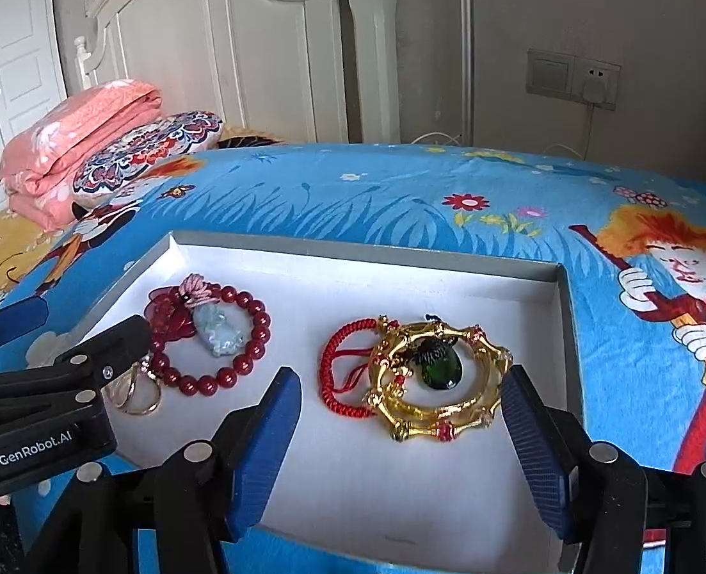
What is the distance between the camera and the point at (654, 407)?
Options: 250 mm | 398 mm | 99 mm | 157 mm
157 mm
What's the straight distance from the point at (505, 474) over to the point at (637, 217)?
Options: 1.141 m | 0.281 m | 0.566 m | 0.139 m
0.281 m
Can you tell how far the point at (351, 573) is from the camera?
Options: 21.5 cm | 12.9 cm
12.9 cm
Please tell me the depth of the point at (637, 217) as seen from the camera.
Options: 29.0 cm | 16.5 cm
29.0 cm
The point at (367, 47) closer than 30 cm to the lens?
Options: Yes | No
No
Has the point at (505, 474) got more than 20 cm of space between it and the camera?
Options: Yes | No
No
